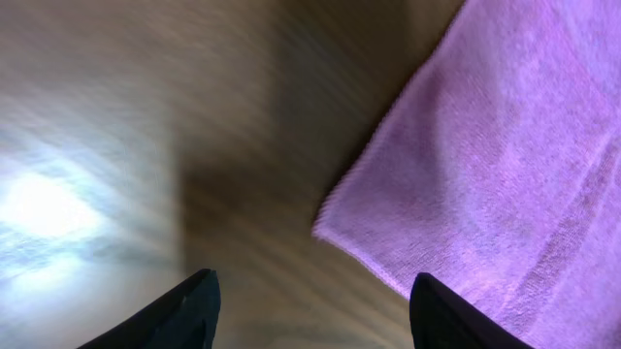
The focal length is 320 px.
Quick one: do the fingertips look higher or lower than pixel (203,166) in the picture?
lower

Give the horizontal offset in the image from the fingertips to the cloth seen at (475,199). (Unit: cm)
8.8 right

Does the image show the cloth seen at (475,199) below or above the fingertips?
above

